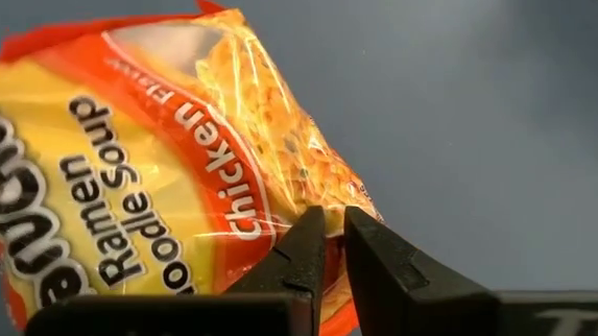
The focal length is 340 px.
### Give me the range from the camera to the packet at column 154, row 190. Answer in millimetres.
That's 93 mm.

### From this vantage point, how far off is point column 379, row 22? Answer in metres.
That's 0.190 m.

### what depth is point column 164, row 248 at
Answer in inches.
Depth: 3.4 in.

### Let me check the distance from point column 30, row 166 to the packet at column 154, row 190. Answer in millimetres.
About 29 mm, straight-line.

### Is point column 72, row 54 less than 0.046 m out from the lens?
no

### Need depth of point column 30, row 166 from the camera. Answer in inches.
It's 3.3 in away.

